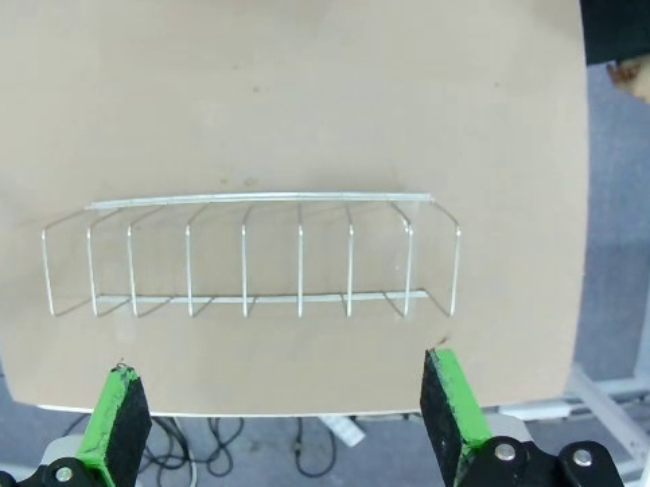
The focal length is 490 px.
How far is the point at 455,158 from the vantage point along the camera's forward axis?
0.412 meters

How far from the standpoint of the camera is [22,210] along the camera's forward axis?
0.404 metres

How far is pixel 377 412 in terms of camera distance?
1.477 ft

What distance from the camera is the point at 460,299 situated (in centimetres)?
43.5

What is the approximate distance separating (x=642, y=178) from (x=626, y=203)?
4.26 inches

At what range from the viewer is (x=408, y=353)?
0.442 meters

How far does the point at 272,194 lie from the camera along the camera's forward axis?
40.9cm

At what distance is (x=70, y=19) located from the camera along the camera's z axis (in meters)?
0.375

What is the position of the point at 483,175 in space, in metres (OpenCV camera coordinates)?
(0.141, -0.061, 0.415)

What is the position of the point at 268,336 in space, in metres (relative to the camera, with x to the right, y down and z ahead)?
(-0.051, 0.084, 0.432)

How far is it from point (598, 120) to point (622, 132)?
10.3cm

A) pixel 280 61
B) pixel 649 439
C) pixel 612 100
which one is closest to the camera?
pixel 280 61

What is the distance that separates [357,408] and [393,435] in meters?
1.117

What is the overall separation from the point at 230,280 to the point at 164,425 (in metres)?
1.202

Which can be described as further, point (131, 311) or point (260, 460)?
point (260, 460)

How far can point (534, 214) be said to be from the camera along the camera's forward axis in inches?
16.66

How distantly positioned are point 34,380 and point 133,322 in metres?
0.144

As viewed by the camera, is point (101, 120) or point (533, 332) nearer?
point (101, 120)

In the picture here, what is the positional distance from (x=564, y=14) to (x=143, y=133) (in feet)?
1.326

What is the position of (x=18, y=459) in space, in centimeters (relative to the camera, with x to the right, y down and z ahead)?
(-115.8, 81.3, 146.2)

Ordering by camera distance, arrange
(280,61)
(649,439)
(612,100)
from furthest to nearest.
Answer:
(612,100)
(649,439)
(280,61)

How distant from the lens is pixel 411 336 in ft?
1.440

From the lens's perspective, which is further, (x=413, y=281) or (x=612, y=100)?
(x=612, y=100)
